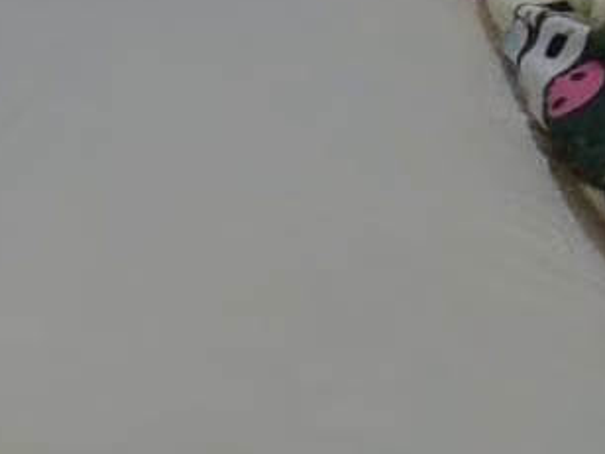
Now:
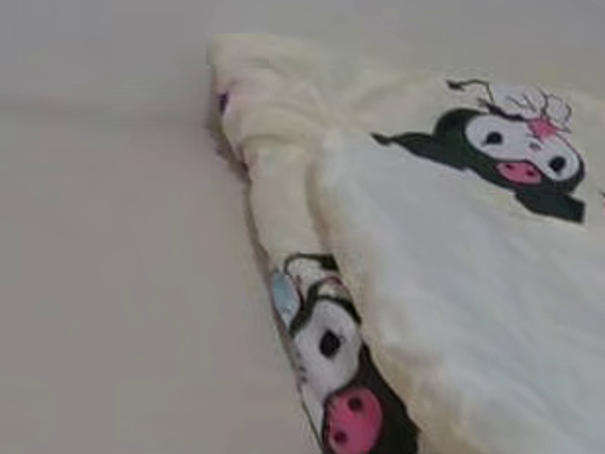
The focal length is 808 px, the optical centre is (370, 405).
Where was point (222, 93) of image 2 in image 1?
out of view
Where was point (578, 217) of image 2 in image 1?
out of view
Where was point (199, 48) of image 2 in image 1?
out of view
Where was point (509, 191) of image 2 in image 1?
out of view
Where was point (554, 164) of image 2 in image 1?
out of view
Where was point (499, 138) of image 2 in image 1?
out of view
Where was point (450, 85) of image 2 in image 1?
out of view
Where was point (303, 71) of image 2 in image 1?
out of view
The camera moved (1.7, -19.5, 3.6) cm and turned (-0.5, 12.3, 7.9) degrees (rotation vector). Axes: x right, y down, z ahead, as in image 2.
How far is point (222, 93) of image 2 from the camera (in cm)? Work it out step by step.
In image 1: out of view, so can't triangulate
Estimated depth ≈ 76.0 cm
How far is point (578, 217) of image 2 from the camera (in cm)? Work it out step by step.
In image 1: out of view, so can't triangulate
Estimated depth ≈ 73.2 cm
